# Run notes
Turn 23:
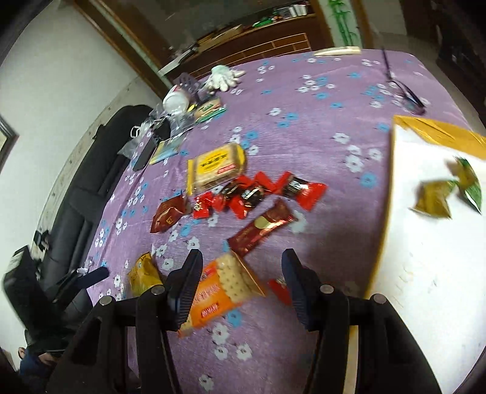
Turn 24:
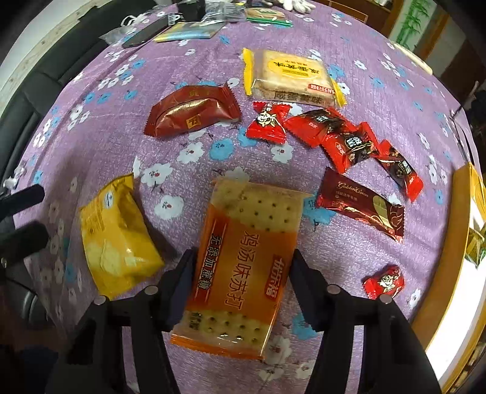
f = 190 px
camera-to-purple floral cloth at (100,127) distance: 0.159 m
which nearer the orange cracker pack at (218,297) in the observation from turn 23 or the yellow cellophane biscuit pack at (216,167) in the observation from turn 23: the orange cracker pack
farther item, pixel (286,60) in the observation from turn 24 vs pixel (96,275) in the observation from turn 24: pixel (286,60) in the observation from turn 24
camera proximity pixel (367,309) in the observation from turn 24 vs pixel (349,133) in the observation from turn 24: pixel (367,309) in the observation from turn 24
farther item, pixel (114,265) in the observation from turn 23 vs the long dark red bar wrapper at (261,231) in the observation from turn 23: pixel (114,265) in the observation from turn 23
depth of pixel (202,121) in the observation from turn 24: 0.136 m
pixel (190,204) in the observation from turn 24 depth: 0.132 m
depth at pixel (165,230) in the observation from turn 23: 0.290 m
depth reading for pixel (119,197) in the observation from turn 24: 0.106 m
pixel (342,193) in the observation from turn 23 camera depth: 0.193 m
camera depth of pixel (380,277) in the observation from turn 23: 0.130 m
